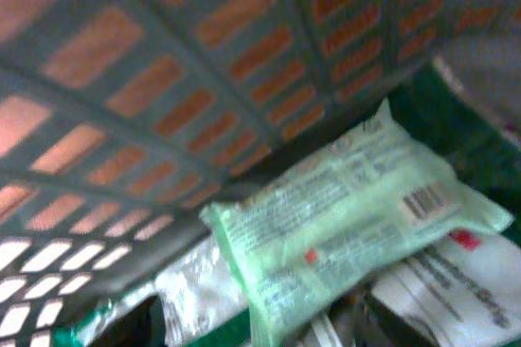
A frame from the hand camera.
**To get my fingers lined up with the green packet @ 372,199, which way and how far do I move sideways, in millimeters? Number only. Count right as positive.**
53

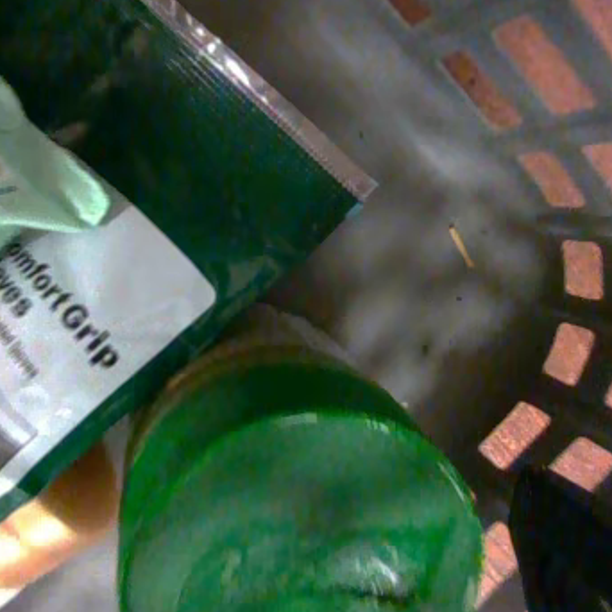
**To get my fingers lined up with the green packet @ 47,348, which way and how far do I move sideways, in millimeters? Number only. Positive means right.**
-45

